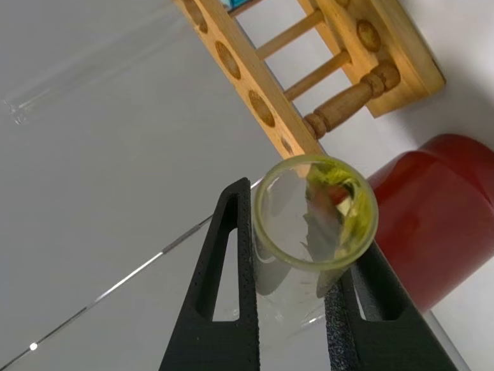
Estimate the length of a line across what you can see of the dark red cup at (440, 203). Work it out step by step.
Real span ≈ 7.2 cm
Edge pixels: (407, 153), (481, 264)
Span in pixels = √((481 - 407)² + (264 - 153)²) = 133 px
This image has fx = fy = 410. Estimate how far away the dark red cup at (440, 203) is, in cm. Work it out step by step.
Depth = focal length · real span / span in pixels = 410 · 7.2 / 133 = 22.2 cm
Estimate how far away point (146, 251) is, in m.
0.407
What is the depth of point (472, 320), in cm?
38.7
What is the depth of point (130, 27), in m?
0.399
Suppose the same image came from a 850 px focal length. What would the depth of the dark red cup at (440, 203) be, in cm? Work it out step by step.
Depth = focal length · real span / span in pixels = 850 · 7.2 / 133 = 46.0 cm
